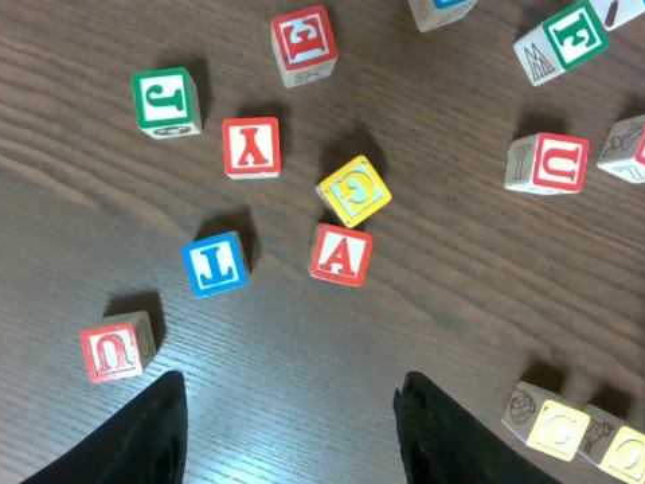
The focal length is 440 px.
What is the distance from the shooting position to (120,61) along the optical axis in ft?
0.829

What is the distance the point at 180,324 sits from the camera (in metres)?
0.266

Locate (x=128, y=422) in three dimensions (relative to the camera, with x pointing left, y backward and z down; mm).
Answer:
(31, -67, 29)

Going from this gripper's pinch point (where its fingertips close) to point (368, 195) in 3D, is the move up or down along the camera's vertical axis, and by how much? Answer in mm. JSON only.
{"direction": "up", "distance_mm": 59}

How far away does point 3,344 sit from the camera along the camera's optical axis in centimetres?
25.5

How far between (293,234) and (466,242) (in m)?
0.109

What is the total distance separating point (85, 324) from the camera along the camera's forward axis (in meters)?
0.260

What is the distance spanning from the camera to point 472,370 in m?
0.289

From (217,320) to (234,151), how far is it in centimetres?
10.6

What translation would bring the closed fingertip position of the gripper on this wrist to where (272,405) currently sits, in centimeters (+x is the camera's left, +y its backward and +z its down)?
(2.4, -18.1, 7.0)

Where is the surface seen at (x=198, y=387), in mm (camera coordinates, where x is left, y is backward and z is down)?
(79, -270, 92)

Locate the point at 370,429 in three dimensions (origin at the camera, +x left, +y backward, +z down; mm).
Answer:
(-30, -284, 121)

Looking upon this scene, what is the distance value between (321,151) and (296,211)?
0.040 m

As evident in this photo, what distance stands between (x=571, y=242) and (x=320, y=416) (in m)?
0.195

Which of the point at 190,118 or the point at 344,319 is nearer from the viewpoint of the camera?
the point at 190,118

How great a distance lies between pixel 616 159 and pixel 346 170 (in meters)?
0.166

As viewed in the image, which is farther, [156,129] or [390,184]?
[390,184]

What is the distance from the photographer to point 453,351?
0.286 m

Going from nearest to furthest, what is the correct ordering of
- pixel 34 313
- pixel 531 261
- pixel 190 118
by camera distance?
pixel 190 118, pixel 34 313, pixel 531 261

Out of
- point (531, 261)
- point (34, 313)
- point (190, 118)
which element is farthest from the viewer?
point (531, 261)

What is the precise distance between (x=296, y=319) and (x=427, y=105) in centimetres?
15.5

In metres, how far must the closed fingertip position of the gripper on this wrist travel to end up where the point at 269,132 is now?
0.169

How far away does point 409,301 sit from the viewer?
281 mm

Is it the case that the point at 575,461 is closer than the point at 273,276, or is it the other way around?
the point at 273,276

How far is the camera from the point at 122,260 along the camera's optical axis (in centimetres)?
26.0

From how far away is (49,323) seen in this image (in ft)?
0.844

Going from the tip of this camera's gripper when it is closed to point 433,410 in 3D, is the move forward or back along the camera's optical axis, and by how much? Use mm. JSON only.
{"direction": "back", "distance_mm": 19}
